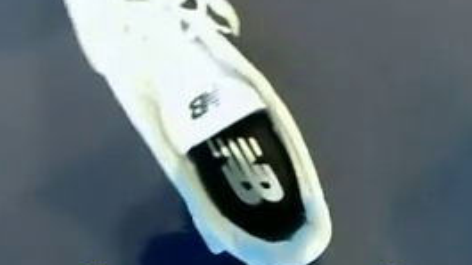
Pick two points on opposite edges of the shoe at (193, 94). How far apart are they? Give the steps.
Physical size ≈ 7.1 cm
Endpoints: (134, 124), (251, 65)
Size in the image = √((251 − 134)² + (124 − 65)²) = 131 px
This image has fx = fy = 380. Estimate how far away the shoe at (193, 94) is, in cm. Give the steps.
Distance = focal length × physical size ÷ size in the image = 380 × 7.1 ÷ 131 = 20.6 cm
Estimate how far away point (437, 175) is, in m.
0.302
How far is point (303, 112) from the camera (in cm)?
29.4
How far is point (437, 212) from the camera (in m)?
0.300
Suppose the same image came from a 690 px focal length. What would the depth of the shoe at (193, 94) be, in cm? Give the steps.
Distance = focal length × physical size ÷ size in the image = 690 × 7.1 ÷ 131 = 37.4 cm
